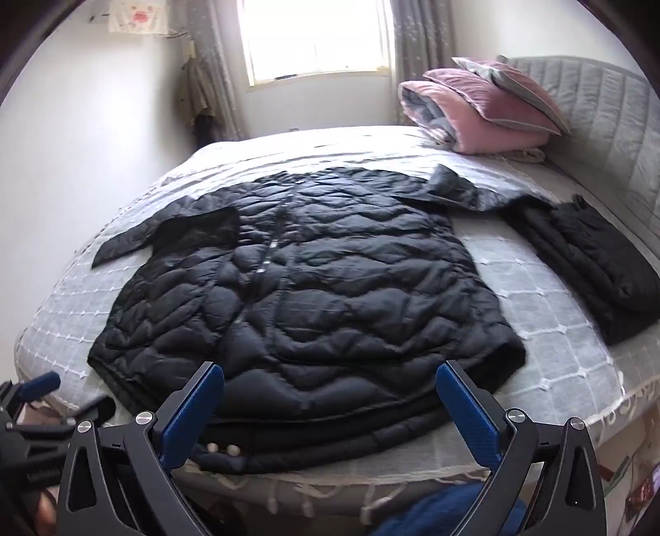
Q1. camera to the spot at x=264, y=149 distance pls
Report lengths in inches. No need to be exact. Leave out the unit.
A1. 44

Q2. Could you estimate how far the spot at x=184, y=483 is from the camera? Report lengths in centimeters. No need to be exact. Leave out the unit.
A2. 17

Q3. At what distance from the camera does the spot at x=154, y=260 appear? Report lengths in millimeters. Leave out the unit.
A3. 419

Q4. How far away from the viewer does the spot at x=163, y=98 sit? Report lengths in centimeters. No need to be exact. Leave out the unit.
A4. 148

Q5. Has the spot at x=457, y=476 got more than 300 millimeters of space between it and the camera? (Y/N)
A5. N

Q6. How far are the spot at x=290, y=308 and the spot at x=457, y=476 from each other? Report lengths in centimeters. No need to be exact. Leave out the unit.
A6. 25

